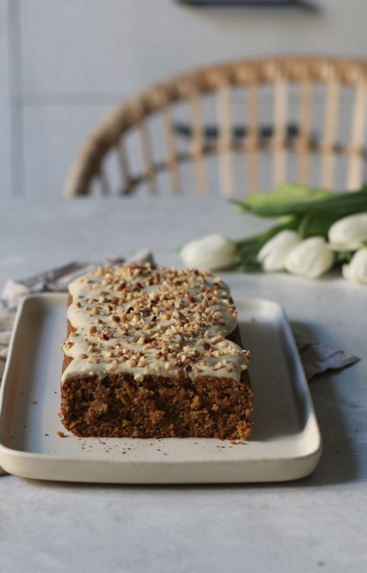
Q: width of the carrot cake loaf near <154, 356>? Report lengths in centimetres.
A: 10.6 cm or so.
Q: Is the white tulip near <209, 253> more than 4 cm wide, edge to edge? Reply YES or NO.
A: NO
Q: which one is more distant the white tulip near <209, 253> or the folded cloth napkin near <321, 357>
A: My answer is the white tulip.
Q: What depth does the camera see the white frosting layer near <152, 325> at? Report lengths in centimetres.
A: Maybe 58.1 cm.
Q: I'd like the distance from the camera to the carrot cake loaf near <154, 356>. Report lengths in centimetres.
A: The camera is 54.3 cm from the carrot cake loaf near <154, 356>.
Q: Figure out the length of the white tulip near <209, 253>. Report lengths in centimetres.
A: My estimate is 4.6 cm.
